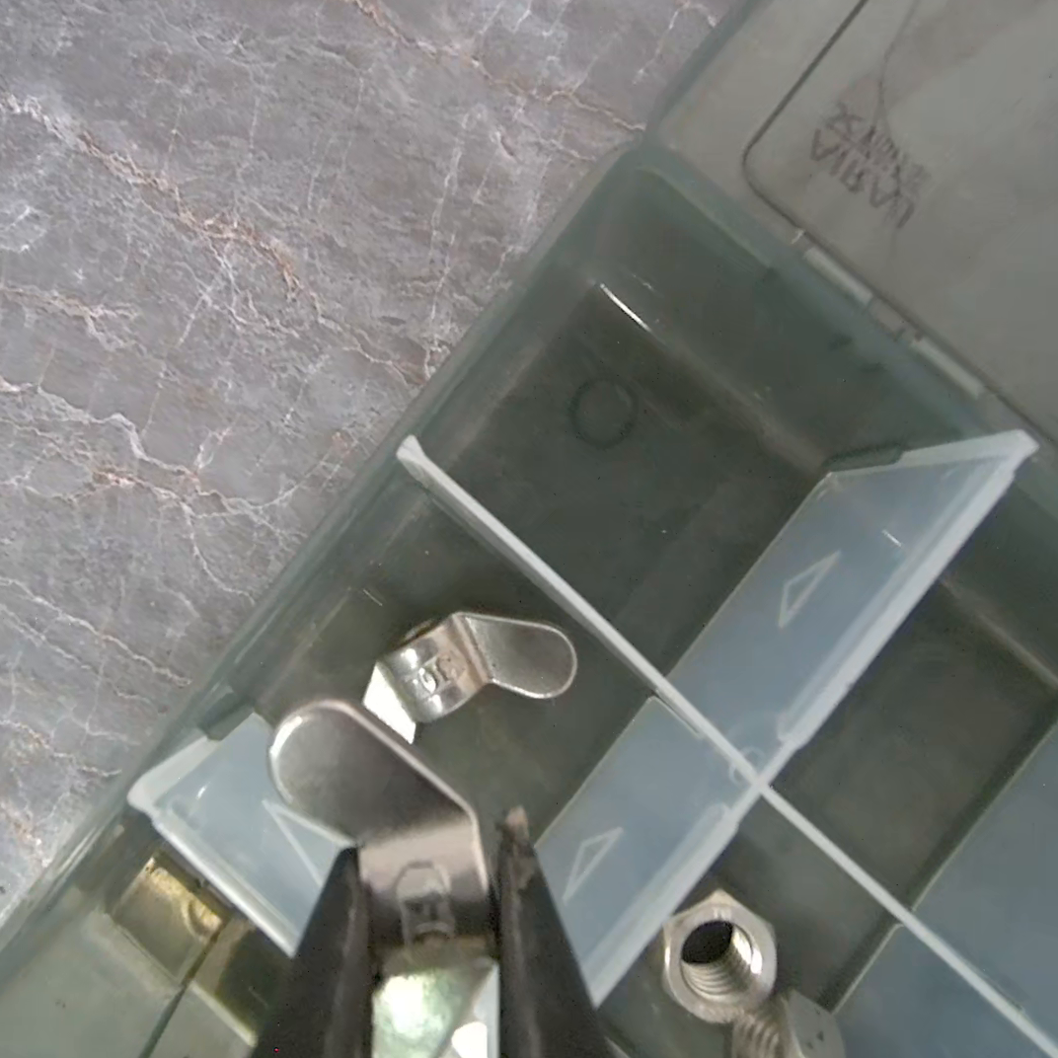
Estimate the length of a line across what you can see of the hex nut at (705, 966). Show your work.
Actual size ≈ 2.5 cm
Opposite edges: (666, 990), (770, 928)
Size in pixels = √((770 − 666)² + (990 − 928)²) = 121 px
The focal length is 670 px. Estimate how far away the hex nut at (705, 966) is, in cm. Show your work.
Depth = focal length × actual size ÷ size in pixels = 670 × 2.5 ÷ 121 = 13.8 cm
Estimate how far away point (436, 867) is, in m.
0.090
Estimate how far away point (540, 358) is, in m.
0.157
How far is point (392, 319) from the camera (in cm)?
16.3
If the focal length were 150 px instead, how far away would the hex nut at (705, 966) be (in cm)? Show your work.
Depth = focal length × actual size ÷ size in pixels = 150 × 2.5 ÷ 121 = 3.1 cm
